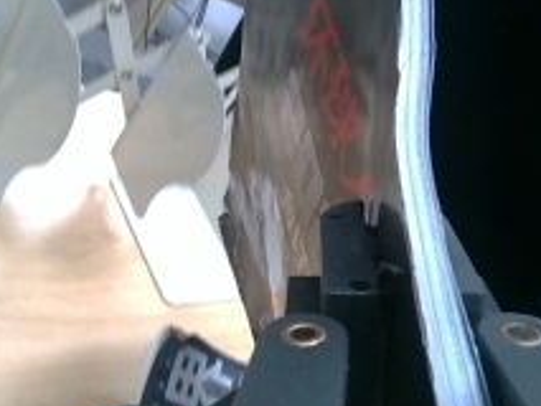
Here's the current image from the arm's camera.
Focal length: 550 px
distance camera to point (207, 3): 79 in.
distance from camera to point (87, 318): 15 in.
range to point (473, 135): 54 in.
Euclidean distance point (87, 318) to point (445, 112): 49 in.
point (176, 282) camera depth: 18 in.
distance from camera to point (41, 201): 17 in.
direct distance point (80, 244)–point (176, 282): 3 in.
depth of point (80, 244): 17 in.
